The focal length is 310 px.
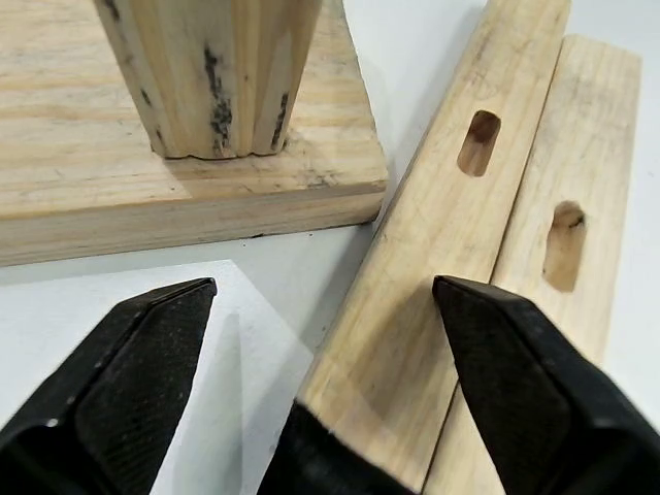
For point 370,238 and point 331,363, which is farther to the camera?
point 370,238

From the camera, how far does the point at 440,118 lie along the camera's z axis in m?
0.122

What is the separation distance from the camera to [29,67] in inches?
3.98

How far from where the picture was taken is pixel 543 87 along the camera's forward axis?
132mm

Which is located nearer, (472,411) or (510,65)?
(472,411)

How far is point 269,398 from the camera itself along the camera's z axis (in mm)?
102

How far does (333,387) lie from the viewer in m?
0.089

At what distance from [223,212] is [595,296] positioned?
126 millimetres

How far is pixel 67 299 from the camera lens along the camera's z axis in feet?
0.350

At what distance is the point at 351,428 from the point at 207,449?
45mm

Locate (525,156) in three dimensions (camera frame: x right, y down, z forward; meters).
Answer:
(0.076, -0.042, 0.120)

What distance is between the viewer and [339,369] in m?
0.090

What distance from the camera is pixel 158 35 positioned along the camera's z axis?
0.063 m

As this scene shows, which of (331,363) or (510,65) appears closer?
(331,363)

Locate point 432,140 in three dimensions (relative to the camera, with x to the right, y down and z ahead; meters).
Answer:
(0.040, -0.047, 0.118)

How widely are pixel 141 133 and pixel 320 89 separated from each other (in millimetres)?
62

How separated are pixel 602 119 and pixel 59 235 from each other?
0.206m

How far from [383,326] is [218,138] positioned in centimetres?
7.4

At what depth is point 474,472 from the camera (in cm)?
8.5

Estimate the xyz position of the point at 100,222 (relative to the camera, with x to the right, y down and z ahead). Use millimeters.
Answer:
(-68, -13, 94)

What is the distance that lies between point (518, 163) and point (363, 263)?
72 millimetres
